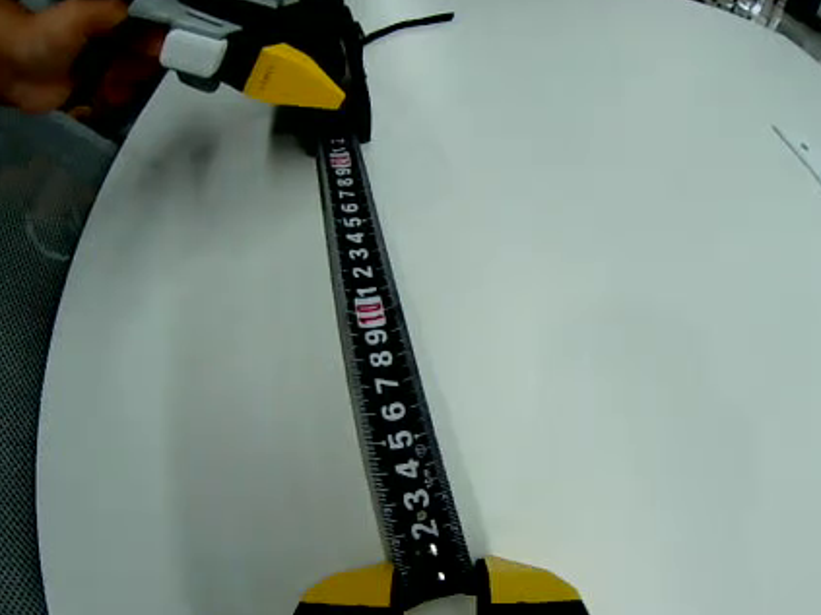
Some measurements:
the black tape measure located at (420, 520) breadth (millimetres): 22
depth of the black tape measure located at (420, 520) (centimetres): 11.4
